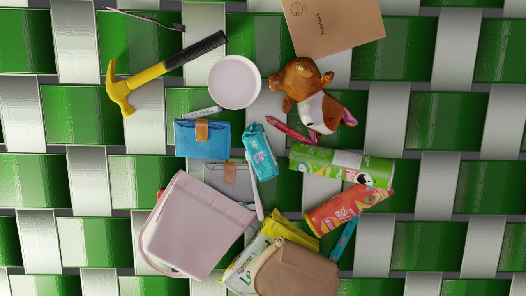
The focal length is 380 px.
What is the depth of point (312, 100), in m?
0.774
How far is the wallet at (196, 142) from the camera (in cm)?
88.8
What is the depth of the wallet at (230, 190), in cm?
92.3
